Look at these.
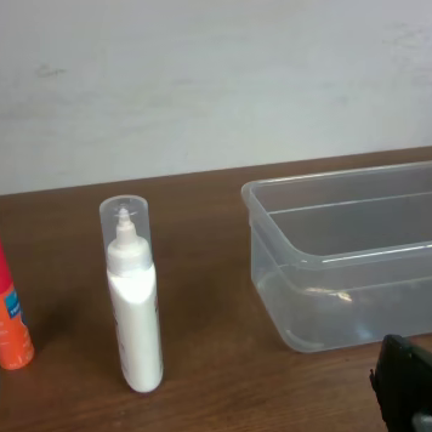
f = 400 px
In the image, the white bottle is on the left.
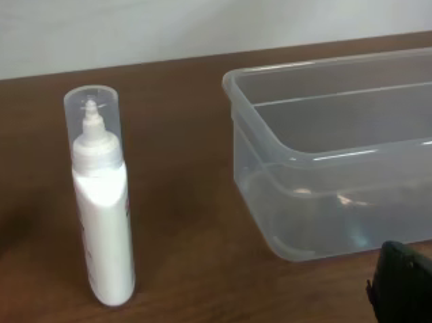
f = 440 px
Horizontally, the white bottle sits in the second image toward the left.
